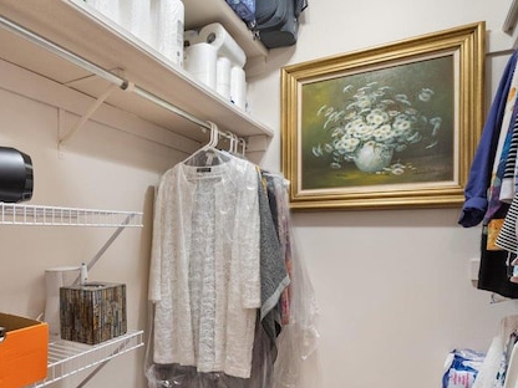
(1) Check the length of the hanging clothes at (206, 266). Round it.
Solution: 0.9 meters
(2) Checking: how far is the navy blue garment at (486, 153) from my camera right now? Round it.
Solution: 1.4 meters
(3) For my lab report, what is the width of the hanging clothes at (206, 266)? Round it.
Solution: 0.4 meters
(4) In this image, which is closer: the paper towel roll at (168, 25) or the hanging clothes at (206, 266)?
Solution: the paper towel roll
